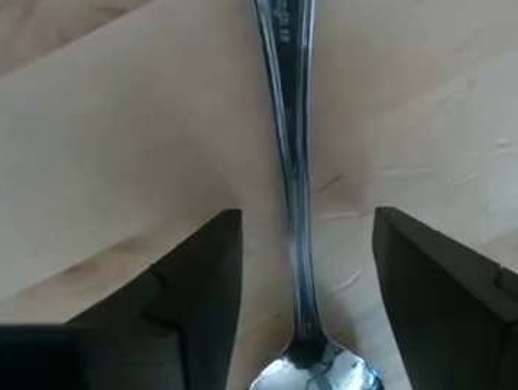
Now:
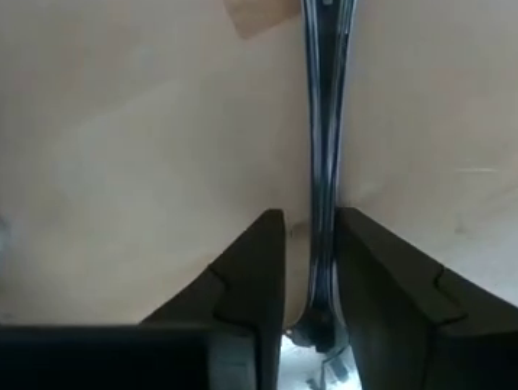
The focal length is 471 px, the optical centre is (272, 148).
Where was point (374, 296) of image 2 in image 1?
on the gripper
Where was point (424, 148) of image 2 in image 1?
[201, 175]
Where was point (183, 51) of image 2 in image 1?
out of view
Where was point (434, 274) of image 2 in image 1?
on the gripper
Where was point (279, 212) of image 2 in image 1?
on the gripper
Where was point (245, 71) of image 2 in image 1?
[4, 109]
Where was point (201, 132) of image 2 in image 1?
out of view
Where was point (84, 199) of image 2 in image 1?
out of view
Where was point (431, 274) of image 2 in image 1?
on the gripper
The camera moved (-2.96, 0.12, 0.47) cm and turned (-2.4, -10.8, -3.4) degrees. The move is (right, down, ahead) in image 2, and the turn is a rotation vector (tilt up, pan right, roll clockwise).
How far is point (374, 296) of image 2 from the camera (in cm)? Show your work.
Match in image 1: it moves with the camera, so can't triangulate
Estimated depth ≈ 7.8 cm
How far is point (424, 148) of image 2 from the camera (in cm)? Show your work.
Match in image 1: (201, 175)
Lens distortion: small
Corrected for the turn = (201, 175) rotated by (2.4, 10.8, 3.4) degrees = (289, 153)
Shift in x = 289 − 424 = -135 px
Pixels from centre = 289 − 272 = 17 px
Depth = (focal length × move right − pixels from centre × move ahead) / shift = (471 × (-2.96) − 17 × 0.47) / (-135) = (-1394.16 − 7.99) / (-135) = -1402.15 / (-135) = 10.4 cm
